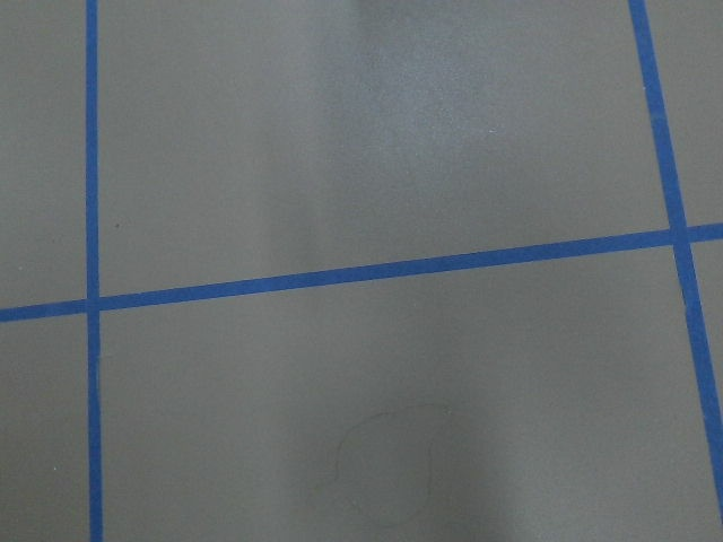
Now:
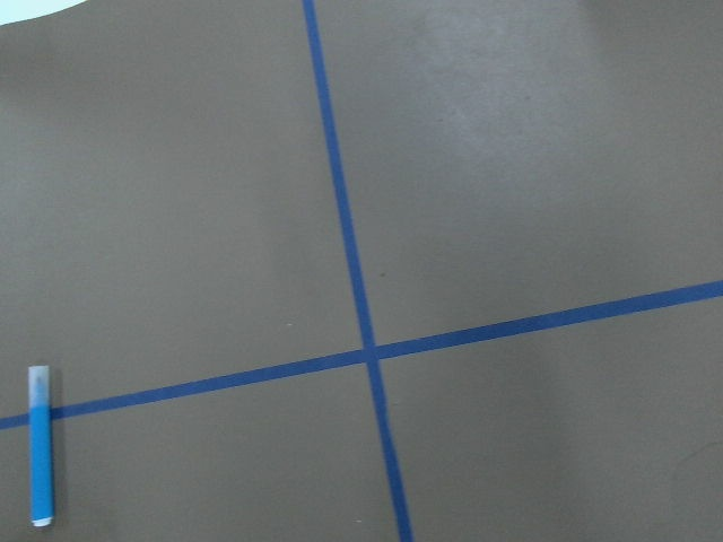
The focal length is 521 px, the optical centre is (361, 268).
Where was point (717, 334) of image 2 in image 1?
[306, 325]
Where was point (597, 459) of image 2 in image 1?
[187, 427]
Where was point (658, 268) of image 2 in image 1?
[272, 258]
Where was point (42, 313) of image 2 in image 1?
out of view
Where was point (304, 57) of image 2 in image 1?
out of view
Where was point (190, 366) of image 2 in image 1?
out of view
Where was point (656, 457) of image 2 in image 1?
[235, 431]
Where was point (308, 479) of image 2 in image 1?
out of view
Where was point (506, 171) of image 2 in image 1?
[167, 146]
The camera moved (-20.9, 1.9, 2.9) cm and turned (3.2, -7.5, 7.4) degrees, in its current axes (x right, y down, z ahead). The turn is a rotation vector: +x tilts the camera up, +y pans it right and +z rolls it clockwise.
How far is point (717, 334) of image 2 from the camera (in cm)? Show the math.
In image 1: (306, 325)
Lens distortion: small
Without the rotation = (306, 325) rotated by (-3.2, 7.5, -7.4) degrees = (384, 357)
Disparity in x = 384 - 717 = -333 px
Pixels from centre = 384 - 361 = 23 px
Depth = (focal length * move right - pixels from centre * move ahead) / disparity = (521 * (-20.9) - 23 * 2.9) / (-333) = (-10888.9 - 66.7) / (-333) = -10955.6 / (-333) = 32.9 cm
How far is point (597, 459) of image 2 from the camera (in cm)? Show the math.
In image 1: (187, 427)
Lens distortion: small
Without the rotation = (187, 427) rotated by (-3.2, 7.5, -7.4) degrees = (280, 470)
Disparity in x = 280 - 597 = -317 px
Pixels from centre = 280 - 361 = -81 px
Depth = (focal length * move right - pixels from centre * move ahead) / disparity = (521 * (-20.9) - (-81) * 2.9) / (-317) = (-10888.9 - (-234.9)) / (-317) = -10654 / (-317) = 33.6 cm
